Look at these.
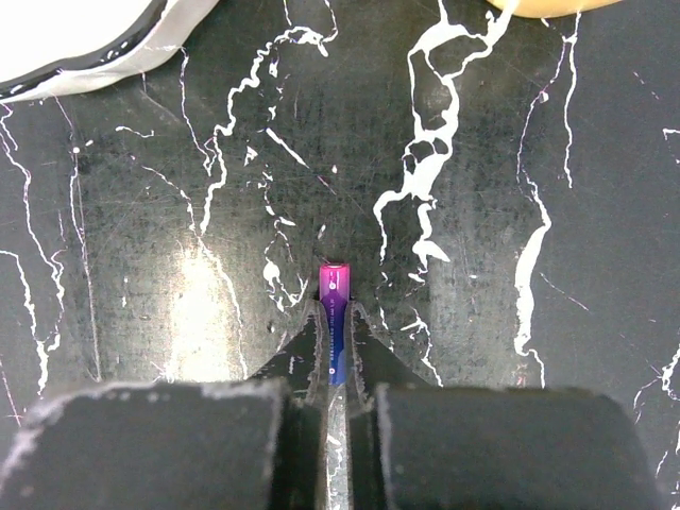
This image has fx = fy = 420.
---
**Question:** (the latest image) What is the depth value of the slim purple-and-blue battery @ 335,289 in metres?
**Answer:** 0.144 m

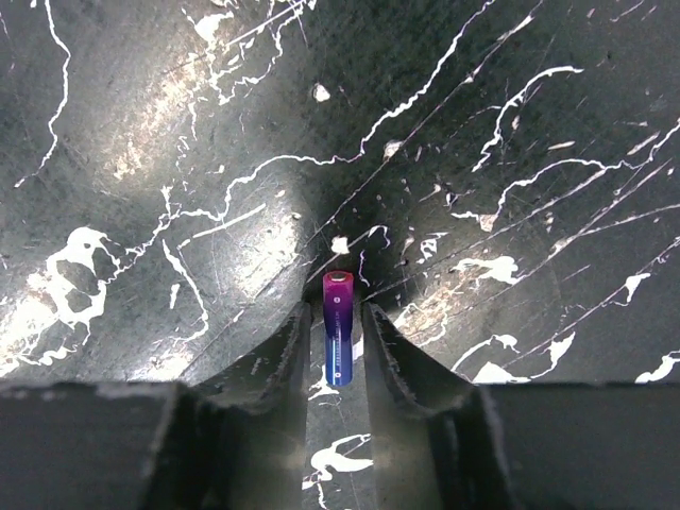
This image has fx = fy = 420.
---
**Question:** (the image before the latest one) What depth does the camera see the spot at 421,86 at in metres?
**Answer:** 0.140 m

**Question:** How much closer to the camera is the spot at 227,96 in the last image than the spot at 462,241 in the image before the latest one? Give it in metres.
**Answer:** 0.024 m

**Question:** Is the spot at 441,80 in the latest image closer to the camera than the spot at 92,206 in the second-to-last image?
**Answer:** yes

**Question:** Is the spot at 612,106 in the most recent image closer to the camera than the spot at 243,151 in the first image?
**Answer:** yes

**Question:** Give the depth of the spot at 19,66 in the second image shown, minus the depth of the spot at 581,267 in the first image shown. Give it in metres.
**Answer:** -0.026 m

